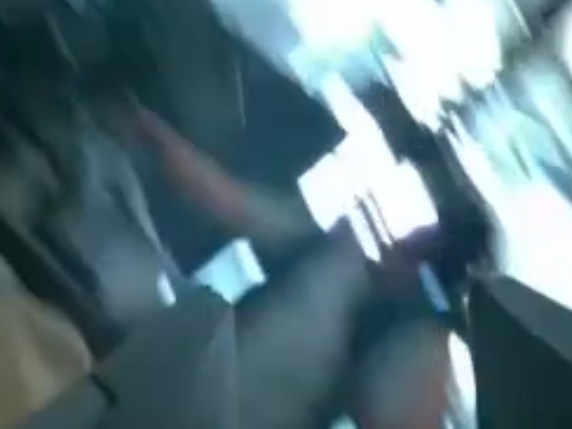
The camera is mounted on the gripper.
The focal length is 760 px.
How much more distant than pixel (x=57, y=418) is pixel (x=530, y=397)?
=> About 0.020 metres
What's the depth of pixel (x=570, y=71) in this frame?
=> About 3.899 metres
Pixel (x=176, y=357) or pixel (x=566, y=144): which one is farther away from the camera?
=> Pixel (x=566, y=144)
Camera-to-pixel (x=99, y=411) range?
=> About 0.068 metres
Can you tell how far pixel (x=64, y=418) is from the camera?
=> About 0.067 metres
